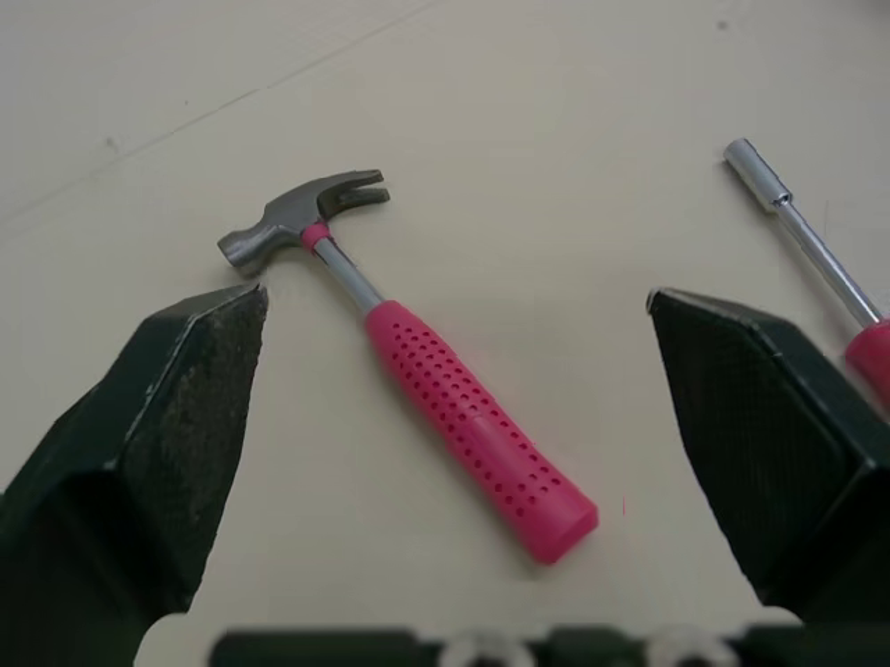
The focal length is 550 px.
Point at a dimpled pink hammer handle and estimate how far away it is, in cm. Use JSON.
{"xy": [545, 507], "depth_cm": 14.8}
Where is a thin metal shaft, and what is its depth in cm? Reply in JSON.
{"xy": [363, 292], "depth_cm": 19.1}
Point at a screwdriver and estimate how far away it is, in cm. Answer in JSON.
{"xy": [867, 353], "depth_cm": 15.8}
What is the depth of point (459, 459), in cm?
16.6
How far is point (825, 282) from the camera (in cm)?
17.9
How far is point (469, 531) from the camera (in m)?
0.16
